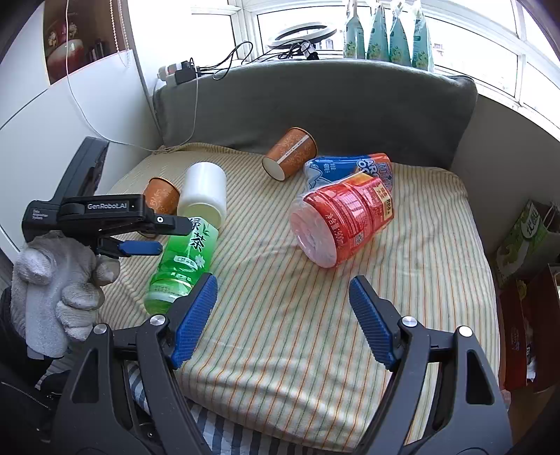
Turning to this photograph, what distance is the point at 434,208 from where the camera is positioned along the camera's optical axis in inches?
10.42

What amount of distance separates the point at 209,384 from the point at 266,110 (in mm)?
486

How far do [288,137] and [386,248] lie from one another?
0.787 feet

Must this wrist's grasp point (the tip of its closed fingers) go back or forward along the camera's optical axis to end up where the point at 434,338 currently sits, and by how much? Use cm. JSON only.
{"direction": "back", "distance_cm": 7.0}

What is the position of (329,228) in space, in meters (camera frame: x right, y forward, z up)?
(0.041, 0.182, -0.006)

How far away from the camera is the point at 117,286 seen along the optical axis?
0.785 ft

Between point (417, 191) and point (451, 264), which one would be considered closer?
point (451, 264)

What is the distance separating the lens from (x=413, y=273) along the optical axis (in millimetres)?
207

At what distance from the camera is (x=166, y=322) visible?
0.226ft

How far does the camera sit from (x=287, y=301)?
211mm

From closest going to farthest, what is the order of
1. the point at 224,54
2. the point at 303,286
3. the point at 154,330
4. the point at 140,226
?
1. the point at 154,330
2. the point at 140,226
3. the point at 303,286
4. the point at 224,54

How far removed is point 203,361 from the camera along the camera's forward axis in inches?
6.70

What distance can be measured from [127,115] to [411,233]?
77.7 centimetres

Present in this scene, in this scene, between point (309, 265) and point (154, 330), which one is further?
point (309, 265)

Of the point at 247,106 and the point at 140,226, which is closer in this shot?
the point at 140,226

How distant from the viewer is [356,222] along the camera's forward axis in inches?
7.49

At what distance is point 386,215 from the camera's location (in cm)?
21.2

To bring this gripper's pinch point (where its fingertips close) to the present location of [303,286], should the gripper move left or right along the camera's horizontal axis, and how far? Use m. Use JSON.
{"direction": "right", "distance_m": 0.022}

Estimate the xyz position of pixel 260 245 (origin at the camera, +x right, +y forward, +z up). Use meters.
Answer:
(-0.026, 0.272, -0.031)

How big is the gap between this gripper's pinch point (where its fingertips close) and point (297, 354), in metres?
0.094

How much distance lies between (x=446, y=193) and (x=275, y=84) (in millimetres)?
384

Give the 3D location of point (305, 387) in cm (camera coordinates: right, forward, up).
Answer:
(2.1, 14.5, -14.5)

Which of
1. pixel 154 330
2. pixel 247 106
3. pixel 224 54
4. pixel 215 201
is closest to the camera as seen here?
pixel 154 330

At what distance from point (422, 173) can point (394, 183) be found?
7.3 centimetres

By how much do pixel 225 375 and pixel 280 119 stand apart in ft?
1.513

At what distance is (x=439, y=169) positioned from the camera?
1.042 ft

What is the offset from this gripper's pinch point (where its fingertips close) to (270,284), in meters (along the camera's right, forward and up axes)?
(-0.013, 0.099, -0.032)
